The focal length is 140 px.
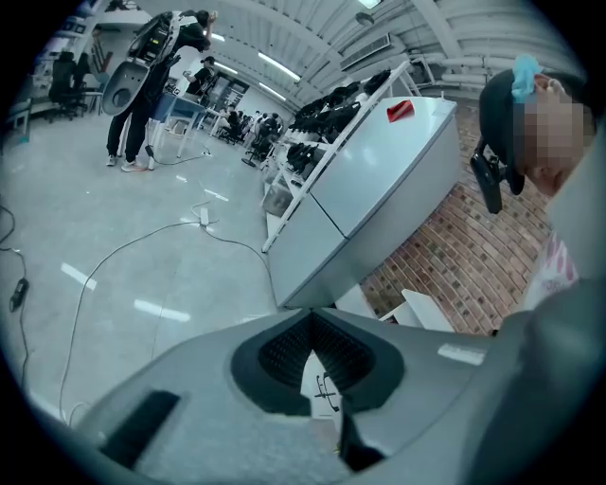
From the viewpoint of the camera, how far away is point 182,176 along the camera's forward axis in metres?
1.260

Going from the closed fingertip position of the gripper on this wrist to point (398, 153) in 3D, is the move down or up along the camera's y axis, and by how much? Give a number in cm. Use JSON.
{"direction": "up", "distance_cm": 42.7}

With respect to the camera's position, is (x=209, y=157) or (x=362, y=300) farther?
(x=209, y=157)

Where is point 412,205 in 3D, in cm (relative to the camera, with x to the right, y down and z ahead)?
(54.4, -17.7, 64.8)

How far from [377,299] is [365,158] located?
3.110 ft

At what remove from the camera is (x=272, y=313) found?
2.819ft

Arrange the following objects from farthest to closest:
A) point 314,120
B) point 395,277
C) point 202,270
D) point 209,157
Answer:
point 209,157, point 314,120, point 395,277, point 202,270

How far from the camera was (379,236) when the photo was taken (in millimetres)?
723

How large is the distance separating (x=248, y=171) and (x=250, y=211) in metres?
1.675

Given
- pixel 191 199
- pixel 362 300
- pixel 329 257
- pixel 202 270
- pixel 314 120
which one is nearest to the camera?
pixel 329 257

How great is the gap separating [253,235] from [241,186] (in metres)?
1.162

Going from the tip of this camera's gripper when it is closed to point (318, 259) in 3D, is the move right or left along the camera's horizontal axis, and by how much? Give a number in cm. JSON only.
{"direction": "right", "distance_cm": 4.2}

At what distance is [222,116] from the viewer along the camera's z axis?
3.236m

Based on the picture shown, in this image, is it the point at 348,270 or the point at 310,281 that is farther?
the point at 348,270

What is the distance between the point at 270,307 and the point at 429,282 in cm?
104.7

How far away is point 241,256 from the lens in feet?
3.491

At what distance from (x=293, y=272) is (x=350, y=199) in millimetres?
533

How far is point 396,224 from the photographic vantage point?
71.4 cm

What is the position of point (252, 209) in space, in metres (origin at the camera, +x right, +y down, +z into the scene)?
(-0.703, -0.362, 1.696)

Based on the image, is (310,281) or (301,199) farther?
(301,199)

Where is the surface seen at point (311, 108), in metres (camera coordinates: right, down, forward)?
(0.050, -2.073, 1.809)

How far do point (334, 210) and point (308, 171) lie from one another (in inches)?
24.82

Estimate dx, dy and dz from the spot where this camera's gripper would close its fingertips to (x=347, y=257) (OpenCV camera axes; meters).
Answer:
(0.196, 0.045, 0.636)

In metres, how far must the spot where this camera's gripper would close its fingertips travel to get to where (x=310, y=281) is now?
0.707

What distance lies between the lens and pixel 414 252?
866mm

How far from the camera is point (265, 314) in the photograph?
82.9 cm

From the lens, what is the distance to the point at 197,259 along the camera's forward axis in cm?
79.5
